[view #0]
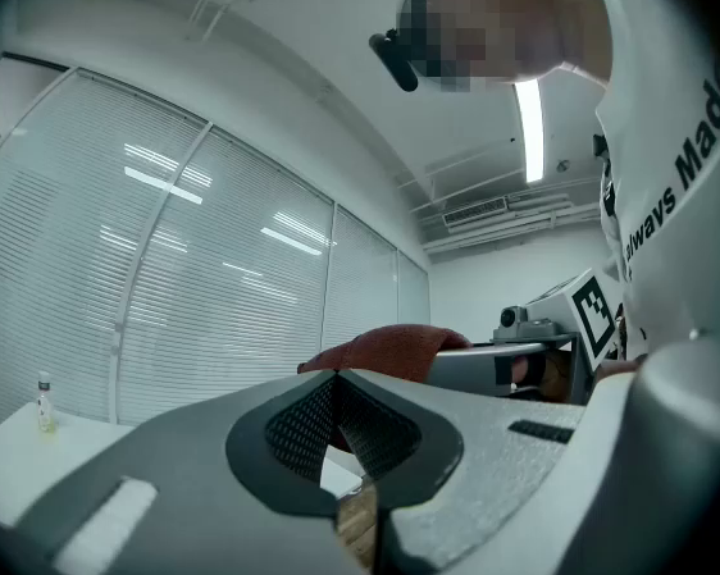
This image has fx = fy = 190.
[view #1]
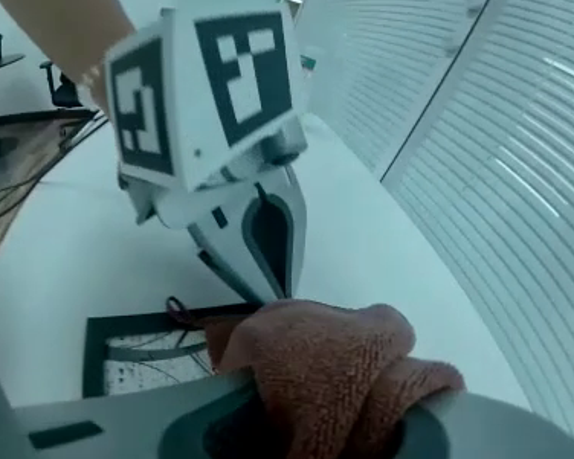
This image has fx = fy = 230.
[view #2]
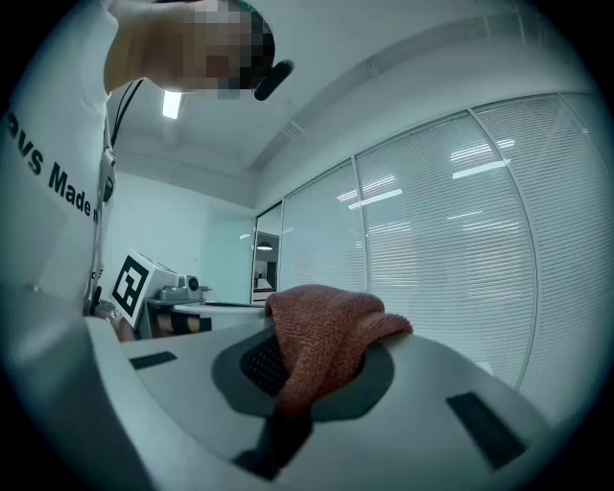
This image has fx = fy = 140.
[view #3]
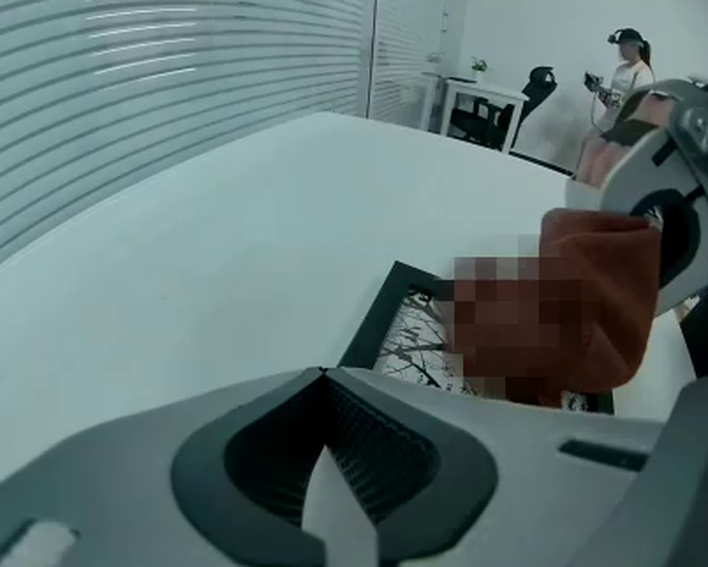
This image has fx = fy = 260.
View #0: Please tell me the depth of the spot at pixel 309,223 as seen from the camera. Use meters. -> The depth is 1.29 m.
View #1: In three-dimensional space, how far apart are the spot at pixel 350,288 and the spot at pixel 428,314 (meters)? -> Somewhere around 0.12 m.
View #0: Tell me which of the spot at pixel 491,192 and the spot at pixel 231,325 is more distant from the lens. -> The spot at pixel 491,192, by depth.
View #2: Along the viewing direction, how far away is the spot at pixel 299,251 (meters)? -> Roughly 1.53 m.
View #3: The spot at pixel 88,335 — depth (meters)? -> Roughly 0.13 m.
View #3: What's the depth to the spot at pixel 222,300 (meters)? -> Estimated at 0.17 m.
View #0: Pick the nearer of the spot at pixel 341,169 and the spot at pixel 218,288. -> Closer: the spot at pixel 218,288
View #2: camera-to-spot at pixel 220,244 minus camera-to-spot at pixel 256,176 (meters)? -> Roughly -0.61 m.
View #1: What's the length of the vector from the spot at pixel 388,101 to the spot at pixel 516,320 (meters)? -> Best guess: 0.54 m.
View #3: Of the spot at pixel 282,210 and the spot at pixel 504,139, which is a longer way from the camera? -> The spot at pixel 504,139 sits farther back.
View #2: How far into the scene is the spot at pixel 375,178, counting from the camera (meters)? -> About 1.05 m from the camera.
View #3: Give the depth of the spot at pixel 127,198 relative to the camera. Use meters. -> Somewhere near 0.24 m.
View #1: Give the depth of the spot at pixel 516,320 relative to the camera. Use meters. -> The spot at pixel 516,320 sits about 0.24 m away.
